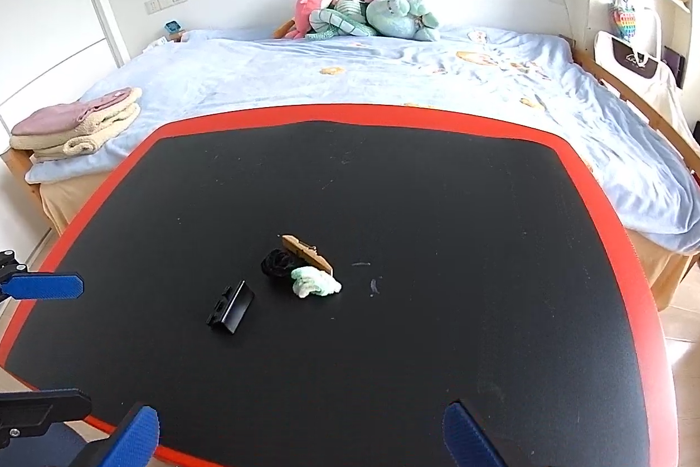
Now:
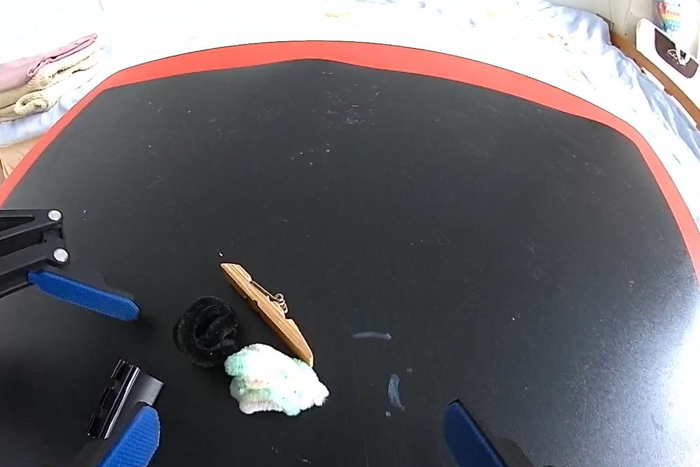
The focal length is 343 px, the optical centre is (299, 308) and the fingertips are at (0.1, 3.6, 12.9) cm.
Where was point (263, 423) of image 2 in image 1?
[310, 304]
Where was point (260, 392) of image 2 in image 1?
[309, 283]
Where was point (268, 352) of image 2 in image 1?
[311, 268]
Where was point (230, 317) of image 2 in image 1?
[290, 255]
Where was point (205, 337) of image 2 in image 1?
[279, 264]
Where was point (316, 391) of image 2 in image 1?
[336, 285]
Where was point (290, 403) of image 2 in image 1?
[324, 288]
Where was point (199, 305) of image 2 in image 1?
[274, 252]
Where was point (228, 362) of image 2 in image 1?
[292, 273]
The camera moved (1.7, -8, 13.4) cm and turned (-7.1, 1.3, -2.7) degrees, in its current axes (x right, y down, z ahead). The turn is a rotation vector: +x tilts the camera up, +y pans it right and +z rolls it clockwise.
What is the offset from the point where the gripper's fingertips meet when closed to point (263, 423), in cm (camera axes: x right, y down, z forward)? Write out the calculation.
Same point in image 1: (310, 304)
Lens distortion: small
Corrected for the turn = (310, 304) rotated by (7.1, -1.3, 2.7) degrees = (303, 262)
Shift in y = 262 - 423 = -161 px
Pixels from centre = 262 - 308 = -46 px
Depth = (focal length * move down - pixels from centre * move ahead) / shift = (343 * (-8) - (-46) * 13.4) / (-161) = (-2744 - (-616.4)) / (-161) = -2127.6 / (-161) = 13.2 cm
Right of the camera: about -1.4 cm
Down from the camera: about 4.6 cm
From the fingertips = (right, down, depth) - fingertips = (-1.4, 4.6, 13.2) - (0.1, 3.6, 12.9) = (-1.5, 1.0, 0.3) cm
Would the fingertips close on that exact spot? maybe
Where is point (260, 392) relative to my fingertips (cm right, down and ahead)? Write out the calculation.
Same point in image 1: (309, 283)
Lens distortion: small
Corrected for the turn = (309, 283) rotated by (7.1, -1.3, 2.7) degrees = (304, 240)
Shift in y = 240 - 392 = -152 px
Pixels from centre = 240 - 308 = -68 px
Depth = (focal length * move down - pixels from centre * move ahead) / shift = (343 * (-8) - (-68) * 13.4) / (-152) = (-2744 - (-911.2)) / (-152) = -1832.8 / (-152) = 12.1 cm
Right of the camera = (x - centre x) * depth / focal length = (260 - 299) * 12.1 / 343 = -1.4 cm
Down from the camera = (y - centre y) * depth / focal length = (392 - 308) * 12.1 / 343 = 3.0 cm
From the fingertips = (right, down, depth) - fingertips = (-1.4, 3.0, 12.1) - (0.1, 3.6, 12.9) = (-1.5, -0.6, -0.8) cm
Would the fingertips close on that exact spot? yes
